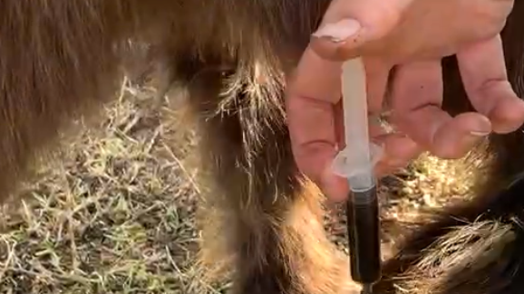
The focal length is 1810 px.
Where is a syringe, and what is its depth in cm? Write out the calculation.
Pixel: (360, 177)
Edge pixels: (352, 59), (367, 287)
Size in pixels = √((367 - 352)² + (287 - 59)²) = 228 px
True size ≈ 9.5 cm
Distance = focal length × true size / size in pixels = 1810 × 9.5 / 228 = 75.4 cm
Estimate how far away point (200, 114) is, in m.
0.978
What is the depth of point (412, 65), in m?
0.773
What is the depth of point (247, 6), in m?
0.740
